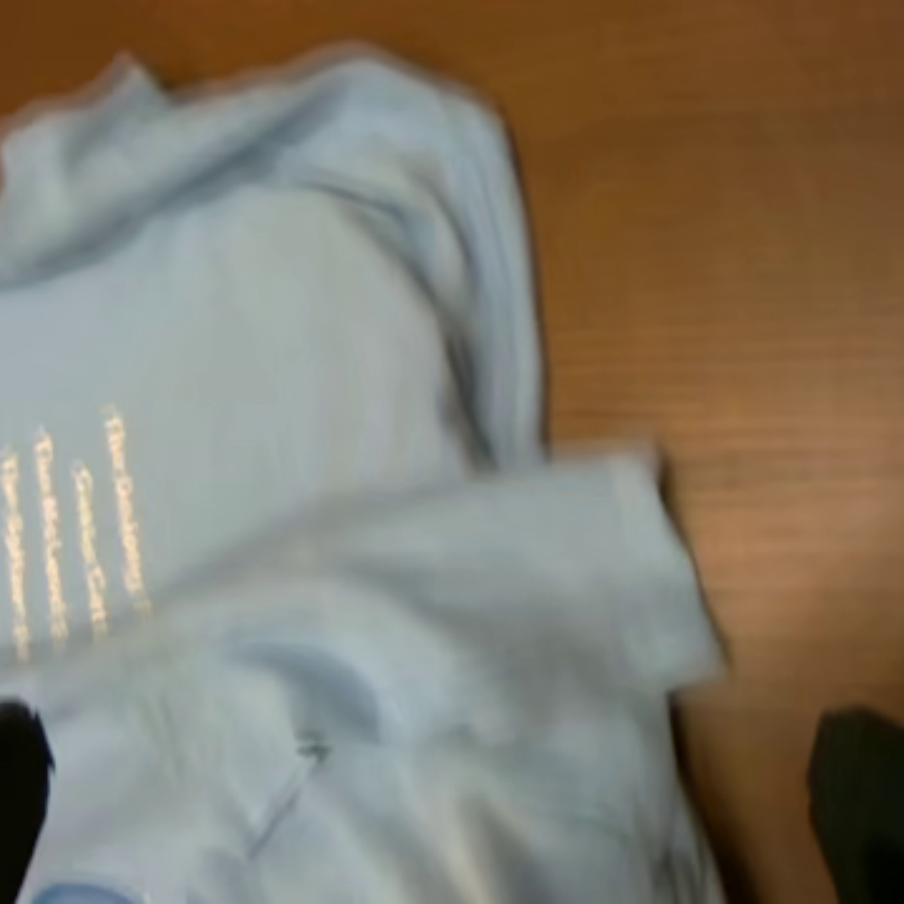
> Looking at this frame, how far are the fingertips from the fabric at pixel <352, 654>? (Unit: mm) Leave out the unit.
155
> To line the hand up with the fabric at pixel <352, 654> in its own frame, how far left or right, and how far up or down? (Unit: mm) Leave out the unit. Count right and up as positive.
[-23, -87]
